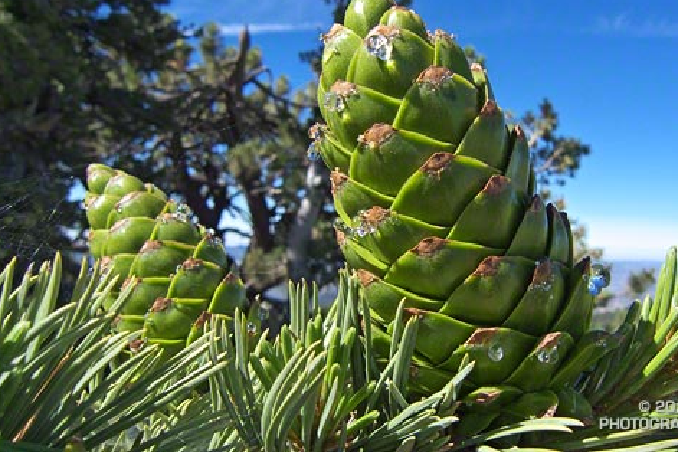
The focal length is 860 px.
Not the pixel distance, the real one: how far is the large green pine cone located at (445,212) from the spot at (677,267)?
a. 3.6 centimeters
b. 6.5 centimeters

b

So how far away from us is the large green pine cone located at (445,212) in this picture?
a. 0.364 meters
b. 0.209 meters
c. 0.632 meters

b

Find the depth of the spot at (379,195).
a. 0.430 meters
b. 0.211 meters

b

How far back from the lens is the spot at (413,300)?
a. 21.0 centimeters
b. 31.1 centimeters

a

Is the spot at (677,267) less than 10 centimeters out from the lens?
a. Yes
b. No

b

